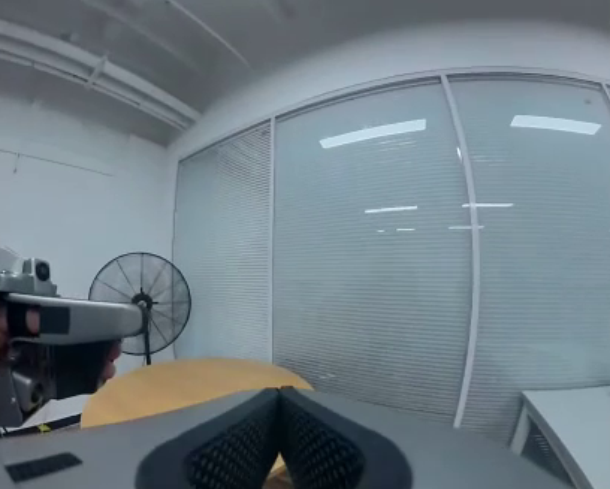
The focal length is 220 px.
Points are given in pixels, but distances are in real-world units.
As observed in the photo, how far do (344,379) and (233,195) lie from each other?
54.56 inches

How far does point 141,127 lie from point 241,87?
3.524 feet

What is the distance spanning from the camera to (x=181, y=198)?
184.8cm

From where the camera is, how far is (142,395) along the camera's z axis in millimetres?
647

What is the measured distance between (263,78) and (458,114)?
1385 mm

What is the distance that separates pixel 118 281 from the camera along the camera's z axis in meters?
1.279

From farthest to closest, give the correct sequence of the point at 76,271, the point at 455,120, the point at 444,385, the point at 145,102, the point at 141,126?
the point at 141,126 → the point at 145,102 → the point at 76,271 → the point at 455,120 → the point at 444,385

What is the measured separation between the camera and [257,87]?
1616 mm

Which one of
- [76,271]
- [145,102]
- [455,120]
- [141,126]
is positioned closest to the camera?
[455,120]

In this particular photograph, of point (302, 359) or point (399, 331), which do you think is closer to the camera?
point (399, 331)

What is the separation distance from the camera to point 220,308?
150.4 cm

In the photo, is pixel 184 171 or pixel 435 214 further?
pixel 184 171

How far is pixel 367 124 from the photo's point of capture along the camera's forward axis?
122.7 centimetres

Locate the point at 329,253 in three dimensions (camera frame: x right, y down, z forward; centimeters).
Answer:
(13.4, 4.7, 122.5)

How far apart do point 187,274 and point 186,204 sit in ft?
2.021

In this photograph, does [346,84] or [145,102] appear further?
[145,102]

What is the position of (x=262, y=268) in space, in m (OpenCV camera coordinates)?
(-0.265, 0.147, 1.389)

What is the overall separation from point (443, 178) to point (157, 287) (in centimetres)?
193.1

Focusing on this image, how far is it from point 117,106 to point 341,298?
2.545 meters

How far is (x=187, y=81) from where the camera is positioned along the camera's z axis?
6.629 feet

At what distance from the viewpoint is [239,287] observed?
1.449m

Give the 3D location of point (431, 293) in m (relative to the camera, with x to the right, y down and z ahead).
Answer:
(0.597, 0.215, 0.990)

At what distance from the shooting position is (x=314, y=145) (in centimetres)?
134.7
